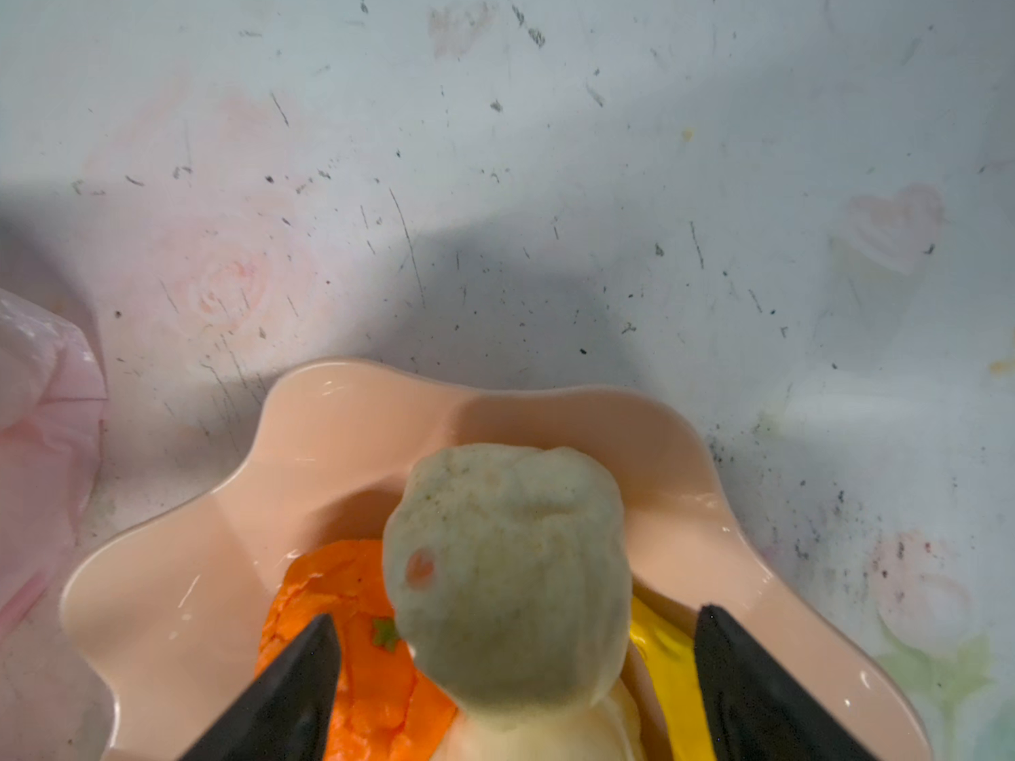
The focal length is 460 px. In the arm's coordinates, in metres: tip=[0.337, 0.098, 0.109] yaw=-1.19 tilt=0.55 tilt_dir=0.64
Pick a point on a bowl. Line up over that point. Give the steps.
Bowl: pixel (343, 382)
Where the gripper would land: (506, 634)
Offset right in the image ≈ -0.053 m
Offset up in the image ≈ 0.050 m
Image right, in the arm's axes = (cos(yaw), sin(yaw)) = (cos(-1.19), sin(-1.19)) = (0.372, -0.928)
Image up, in the arm's axes = (-sin(yaw), cos(yaw)) = (0.928, 0.372)
Move = offset right × image right + offset up × image up = -0.053 × (0.372, -0.928) + 0.050 × (0.928, 0.372) = (0.027, 0.068) m
Goal = tip + move = (0.337, 0.098) + (0.027, 0.068) = (0.364, 0.166) m
Distance to move = √(0.027² + 0.068²) = 0.073 m
Lined up before the move (within 0.02 m)? 0.073 ≥ 0.02, so no
